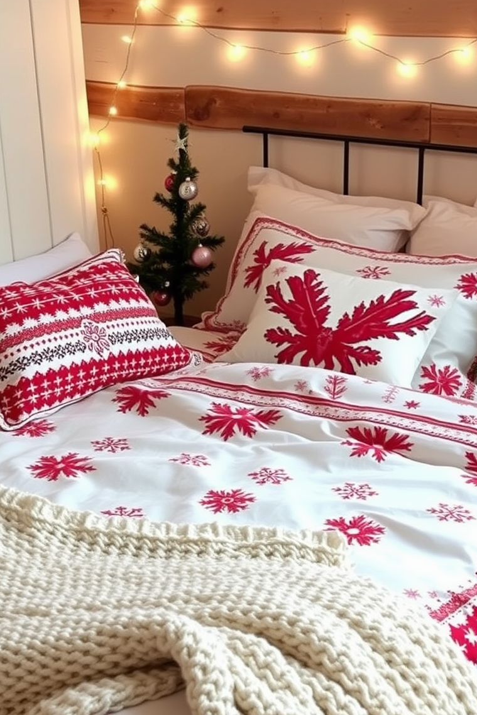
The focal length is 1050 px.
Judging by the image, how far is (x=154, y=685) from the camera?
1.48 metres

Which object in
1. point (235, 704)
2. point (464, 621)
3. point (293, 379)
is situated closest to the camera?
point (235, 704)

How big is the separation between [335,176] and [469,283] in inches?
28.0

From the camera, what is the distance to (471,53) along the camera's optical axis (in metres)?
2.80

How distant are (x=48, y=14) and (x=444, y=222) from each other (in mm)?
1243

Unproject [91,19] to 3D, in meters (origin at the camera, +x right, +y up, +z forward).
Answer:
(-0.49, 1.11, 3.46)

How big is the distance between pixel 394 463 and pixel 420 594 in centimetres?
46

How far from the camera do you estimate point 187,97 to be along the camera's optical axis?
332 centimetres

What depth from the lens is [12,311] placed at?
98.5 inches

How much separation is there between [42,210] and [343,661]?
6.30 ft

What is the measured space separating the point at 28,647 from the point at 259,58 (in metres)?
2.13

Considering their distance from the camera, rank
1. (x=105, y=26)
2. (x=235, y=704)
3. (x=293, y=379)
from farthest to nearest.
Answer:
(x=105, y=26) → (x=293, y=379) → (x=235, y=704)

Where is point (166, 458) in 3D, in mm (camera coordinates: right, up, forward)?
(-149, -212, 2194)

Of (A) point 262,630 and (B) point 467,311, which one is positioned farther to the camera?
(B) point 467,311

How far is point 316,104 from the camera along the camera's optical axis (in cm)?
307

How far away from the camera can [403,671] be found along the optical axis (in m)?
1.50

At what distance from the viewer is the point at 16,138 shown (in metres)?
2.92

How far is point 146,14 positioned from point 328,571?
2.22 metres

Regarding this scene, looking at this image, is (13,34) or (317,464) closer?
(317,464)

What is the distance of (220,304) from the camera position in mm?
3004

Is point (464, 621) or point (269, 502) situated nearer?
point (464, 621)

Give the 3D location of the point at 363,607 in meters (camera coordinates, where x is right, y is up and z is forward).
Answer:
(0.19, -0.37, 1.57)

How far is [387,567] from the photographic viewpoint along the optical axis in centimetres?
178
